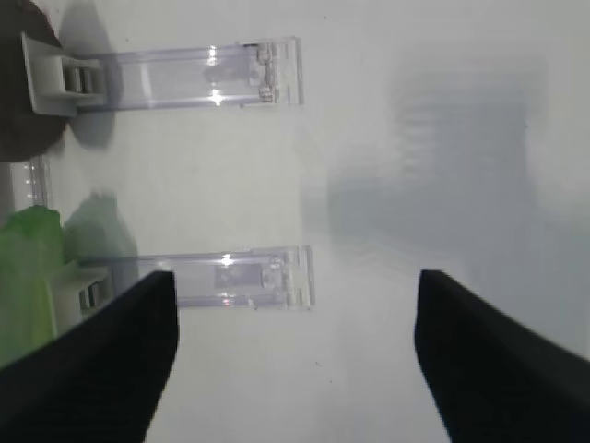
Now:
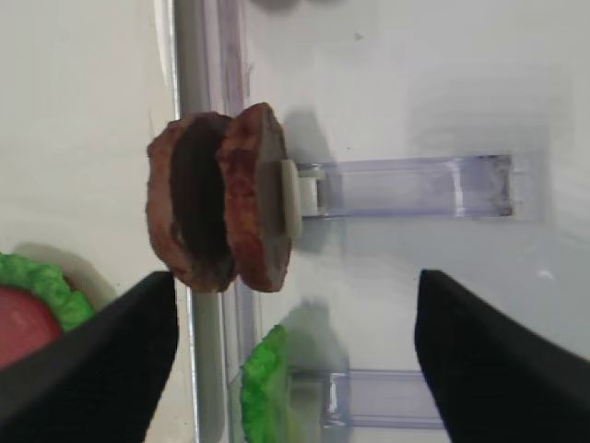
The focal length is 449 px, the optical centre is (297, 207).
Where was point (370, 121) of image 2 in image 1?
[143, 12]
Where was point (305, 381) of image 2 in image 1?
[94, 268]
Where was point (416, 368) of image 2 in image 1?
[198, 253]
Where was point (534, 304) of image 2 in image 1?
[298, 187]
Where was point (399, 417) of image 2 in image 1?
[185, 299]
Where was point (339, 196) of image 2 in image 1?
[119, 87]
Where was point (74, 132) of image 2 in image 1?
out of view
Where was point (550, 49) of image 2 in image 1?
out of view
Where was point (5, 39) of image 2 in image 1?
out of view
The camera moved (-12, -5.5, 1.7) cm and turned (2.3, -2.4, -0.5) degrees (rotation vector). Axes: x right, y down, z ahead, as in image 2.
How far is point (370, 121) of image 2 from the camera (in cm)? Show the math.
Same point in image 1: (143, 12)
Lens distortion: small
Without the rotation = (143, 12) rotated by (-2.3, 2.4, 0.5) degrees = (168, 34)
Shift in x = 168 - 370 = -202 px
Pixels from centre = 168 - 297 = -129 px
Depth = (focal length * move right - pixels from centre * move ahead) / shift = (449 * (-12) - (-129) * 1.7) / (-202) = (-5388 - (-219.3)) / (-202) = -5168.7 / (-202) = 25.6 cm
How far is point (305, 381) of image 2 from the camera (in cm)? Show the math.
Same point in image 1: (94, 268)
Lens distortion: small
Without the rotation = (94, 268) rotated by (-2.3, 2.4, 0.5) degrees = (114, 284)
Shift in x = 114 - 305 = -191 px
Pixels from centre = 114 - 297 = -183 px
Depth = (focal length * move right - pixels from centre * move ahead) / shift = (449 * (-12) - (-183) * 1.7) / (-191) = (-5388 - (-311.1)) / (-191) = -5076.9 / (-191) = 26.6 cm
